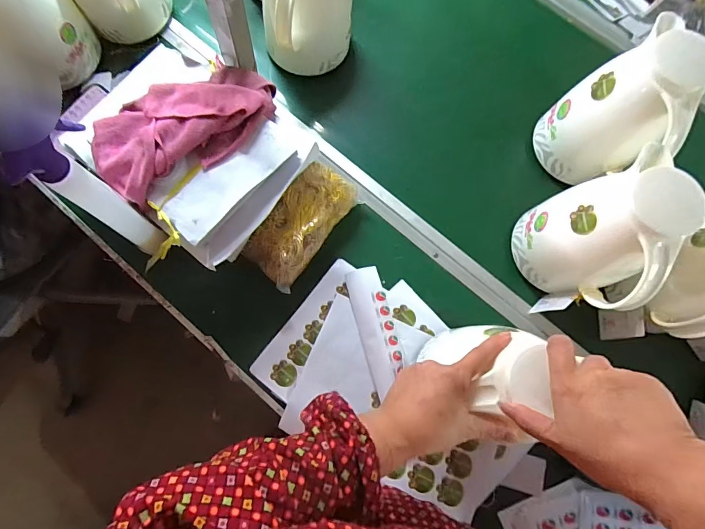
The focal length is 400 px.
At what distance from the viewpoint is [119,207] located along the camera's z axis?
0.444 m

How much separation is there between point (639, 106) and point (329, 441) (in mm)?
558

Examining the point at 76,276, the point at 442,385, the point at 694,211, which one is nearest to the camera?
the point at 442,385

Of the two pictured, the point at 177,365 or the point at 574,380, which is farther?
the point at 177,365

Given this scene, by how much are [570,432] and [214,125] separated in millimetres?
493

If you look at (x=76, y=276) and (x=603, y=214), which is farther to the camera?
(x=76, y=276)

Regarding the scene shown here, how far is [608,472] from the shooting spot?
0.312 m

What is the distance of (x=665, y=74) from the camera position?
1.681ft

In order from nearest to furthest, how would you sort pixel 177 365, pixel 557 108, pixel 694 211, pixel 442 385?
pixel 442 385
pixel 694 211
pixel 557 108
pixel 177 365

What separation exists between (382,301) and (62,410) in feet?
2.733

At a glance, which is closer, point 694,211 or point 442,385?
point 442,385

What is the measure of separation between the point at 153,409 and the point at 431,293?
968 mm

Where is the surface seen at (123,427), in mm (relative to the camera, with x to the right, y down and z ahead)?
(-646, 456, 1067)

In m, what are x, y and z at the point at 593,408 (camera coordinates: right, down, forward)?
(0.187, 0.112, 0.328)

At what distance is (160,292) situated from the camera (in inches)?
21.36

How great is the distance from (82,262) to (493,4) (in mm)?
1099

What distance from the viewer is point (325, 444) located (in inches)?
12.92

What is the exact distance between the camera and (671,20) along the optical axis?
1.781 ft

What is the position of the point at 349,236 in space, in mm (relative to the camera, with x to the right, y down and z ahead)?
(-7, -45, 632)

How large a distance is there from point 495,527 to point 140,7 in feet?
3.009

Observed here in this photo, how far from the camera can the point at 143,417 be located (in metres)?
1.121

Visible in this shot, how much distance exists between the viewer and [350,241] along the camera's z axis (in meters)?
0.631

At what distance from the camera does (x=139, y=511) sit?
255mm
